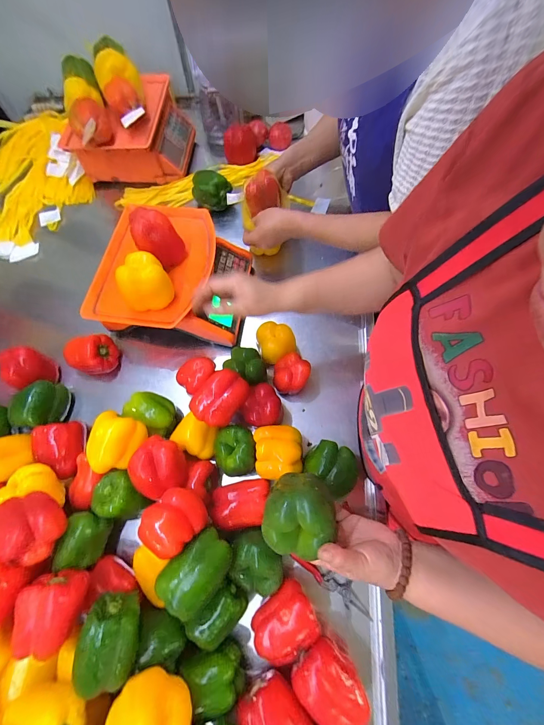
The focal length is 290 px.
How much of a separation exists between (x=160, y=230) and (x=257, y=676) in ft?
2.404

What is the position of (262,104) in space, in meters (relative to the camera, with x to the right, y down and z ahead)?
(-0.030, -0.788, 0.893)

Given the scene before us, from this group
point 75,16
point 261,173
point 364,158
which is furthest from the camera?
point 75,16

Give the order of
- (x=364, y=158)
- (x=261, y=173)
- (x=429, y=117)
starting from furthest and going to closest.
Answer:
(x=261, y=173)
(x=364, y=158)
(x=429, y=117)

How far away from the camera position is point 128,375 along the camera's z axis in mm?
639

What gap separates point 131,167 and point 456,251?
870mm

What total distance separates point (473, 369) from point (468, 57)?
344 millimetres

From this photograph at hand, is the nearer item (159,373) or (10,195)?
(159,373)

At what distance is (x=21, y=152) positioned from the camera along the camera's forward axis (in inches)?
34.47

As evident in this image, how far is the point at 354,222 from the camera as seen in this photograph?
20.99 inches

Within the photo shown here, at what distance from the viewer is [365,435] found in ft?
1.611

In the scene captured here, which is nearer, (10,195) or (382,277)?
(382,277)

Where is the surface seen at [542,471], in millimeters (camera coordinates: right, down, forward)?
(175, 70, 189)

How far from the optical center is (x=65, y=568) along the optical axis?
1.392 feet

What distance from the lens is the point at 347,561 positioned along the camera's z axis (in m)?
0.319

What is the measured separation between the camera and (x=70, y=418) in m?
0.592

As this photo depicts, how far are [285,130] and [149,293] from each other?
73.2 cm

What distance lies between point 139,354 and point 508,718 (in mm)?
1719

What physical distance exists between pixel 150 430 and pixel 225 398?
0.161m

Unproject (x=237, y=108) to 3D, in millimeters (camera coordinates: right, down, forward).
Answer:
(-105, -782, 900)

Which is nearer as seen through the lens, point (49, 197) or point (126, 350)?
point (126, 350)

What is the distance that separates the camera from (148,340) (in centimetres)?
70.8

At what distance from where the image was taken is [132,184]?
85.4 cm
